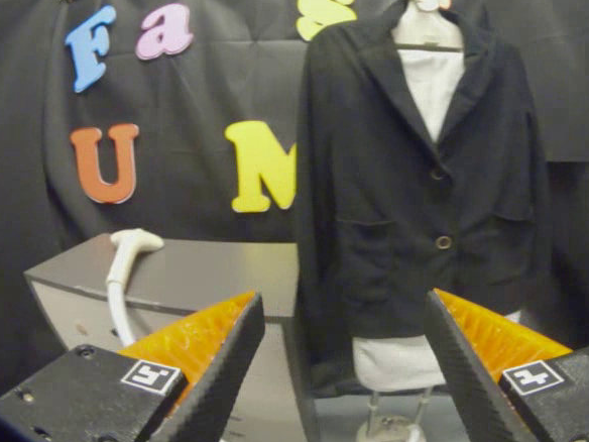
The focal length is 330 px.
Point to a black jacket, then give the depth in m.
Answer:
(418, 194), 0.480 m

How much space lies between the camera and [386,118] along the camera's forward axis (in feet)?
1.51

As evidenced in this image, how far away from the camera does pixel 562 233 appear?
65.8 cm

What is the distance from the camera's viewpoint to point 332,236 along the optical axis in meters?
0.56

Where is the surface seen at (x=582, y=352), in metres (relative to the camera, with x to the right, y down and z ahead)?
(0.087, 0.057, 0.065)

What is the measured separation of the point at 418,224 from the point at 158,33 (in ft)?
3.38

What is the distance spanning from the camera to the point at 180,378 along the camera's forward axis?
8.5cm

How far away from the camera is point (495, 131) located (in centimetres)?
44.9

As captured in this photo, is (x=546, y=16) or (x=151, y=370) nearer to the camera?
(x=151, y=370)

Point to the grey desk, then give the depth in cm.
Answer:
[201, 275], 57.1 cm

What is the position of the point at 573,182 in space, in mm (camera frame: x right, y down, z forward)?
(697, -80, 593)

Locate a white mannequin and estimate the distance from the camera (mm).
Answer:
(431, 79), 445 mm

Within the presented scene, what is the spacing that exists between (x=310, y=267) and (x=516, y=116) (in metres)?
0.48

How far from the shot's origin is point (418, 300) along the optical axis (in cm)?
51.0

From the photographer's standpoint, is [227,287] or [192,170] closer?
[227,287]

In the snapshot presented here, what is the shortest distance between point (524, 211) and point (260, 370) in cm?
55.2

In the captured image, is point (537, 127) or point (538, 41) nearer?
point (537, 127)

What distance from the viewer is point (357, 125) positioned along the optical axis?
1.549 feet

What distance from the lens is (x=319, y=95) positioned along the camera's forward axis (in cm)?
49.3

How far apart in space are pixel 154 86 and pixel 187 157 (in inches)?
11.63
